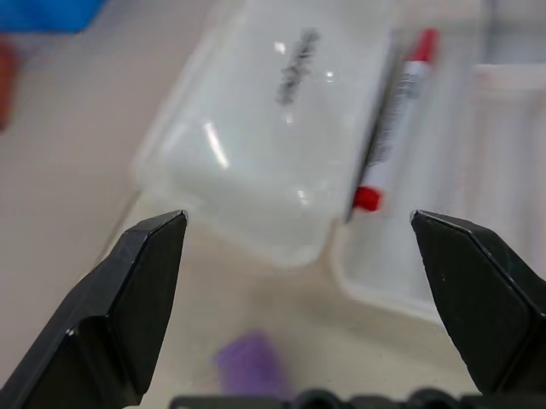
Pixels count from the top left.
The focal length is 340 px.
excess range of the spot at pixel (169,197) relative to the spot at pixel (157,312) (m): 0.06
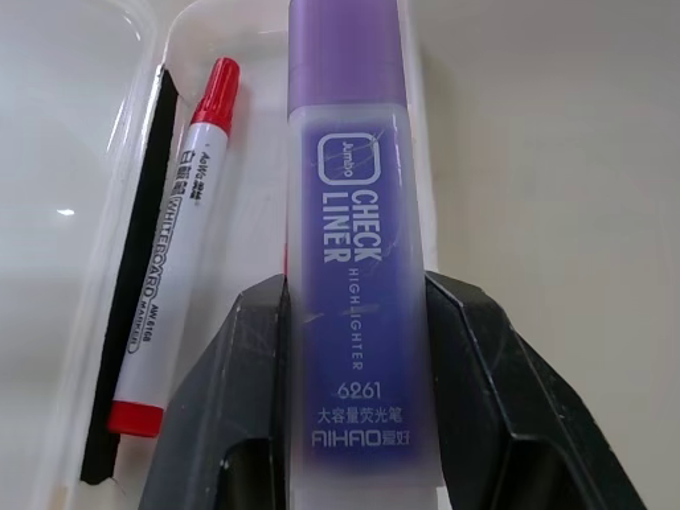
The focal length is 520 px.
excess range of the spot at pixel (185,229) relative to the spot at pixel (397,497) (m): 0.07
